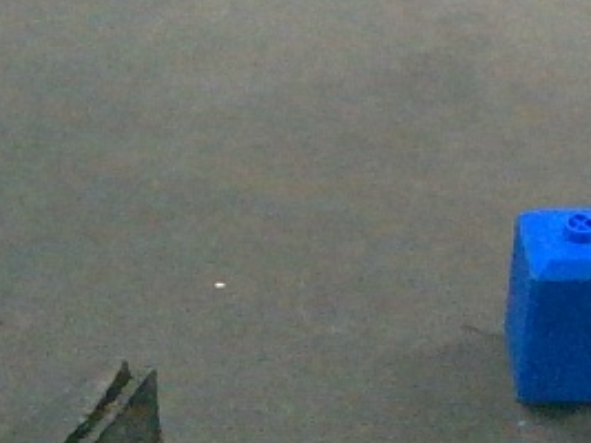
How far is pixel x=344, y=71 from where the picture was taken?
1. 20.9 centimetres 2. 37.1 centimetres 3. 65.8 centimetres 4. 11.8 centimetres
3.
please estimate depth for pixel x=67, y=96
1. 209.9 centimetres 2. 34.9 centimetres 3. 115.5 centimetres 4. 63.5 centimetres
4.
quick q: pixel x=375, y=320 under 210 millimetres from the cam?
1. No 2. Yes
1.
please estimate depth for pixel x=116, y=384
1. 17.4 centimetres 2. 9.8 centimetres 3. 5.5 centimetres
2.
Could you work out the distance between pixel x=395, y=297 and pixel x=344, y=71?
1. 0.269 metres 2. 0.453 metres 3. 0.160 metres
1.
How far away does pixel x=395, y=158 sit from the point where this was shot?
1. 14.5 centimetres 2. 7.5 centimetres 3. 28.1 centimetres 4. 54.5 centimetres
4.
